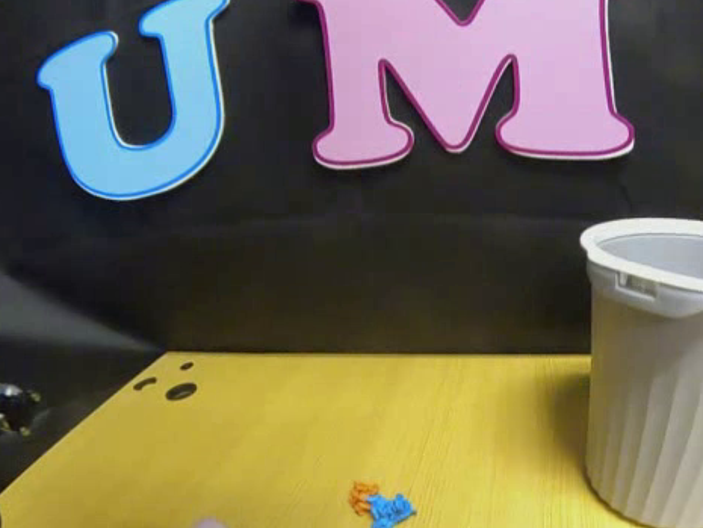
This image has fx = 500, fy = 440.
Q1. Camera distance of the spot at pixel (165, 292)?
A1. 708 millimeters

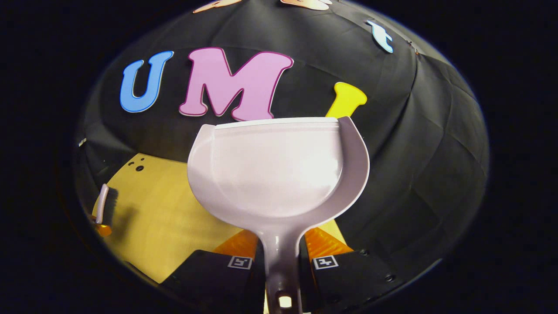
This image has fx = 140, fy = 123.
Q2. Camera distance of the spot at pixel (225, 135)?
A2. 174 millimeters

